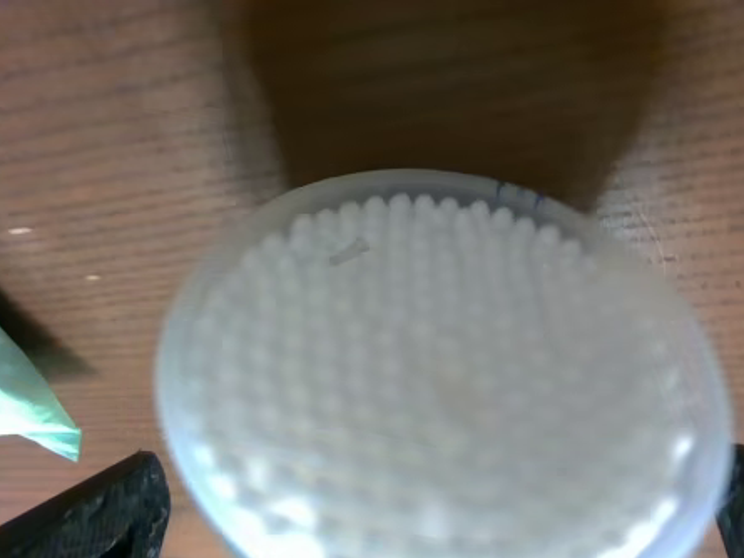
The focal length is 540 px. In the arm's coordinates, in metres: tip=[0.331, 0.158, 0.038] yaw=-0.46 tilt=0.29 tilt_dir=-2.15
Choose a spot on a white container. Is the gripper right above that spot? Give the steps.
White container: pixel (408, 485)
Where the gripper would land: (439, 304)
Error right in the picture ≈ -0.003 m
Error up in the picture ≈ 0.023 m (as if seen from straight overhead; perspective puts the point's pixel below the landing spot)
Picture right, in the arm's axes = (cos(yaw), sin(yaw)) = (cos(-0.46), sin(-0.46)) = (0.896, -0.444)
Picture up, in the arm's axes = (-sin(yaw), cos(yaw)) = (0.444, 0.896)
Move = error right × picture right + error up × picture up = -0.003 × (0.896, -0.444) + 0.023 × (0.444, 0.896) = (0.008, 0.022) m
New position = tip + move = (0.331, 0.158) + (0.008, 0.022) = (0.339, 0.180) m
Distance to move = √(0.008² + 0.022²) = 0.023 m
Lined up (within 0.02 m)? 0.023 ≥ 0.02, so no
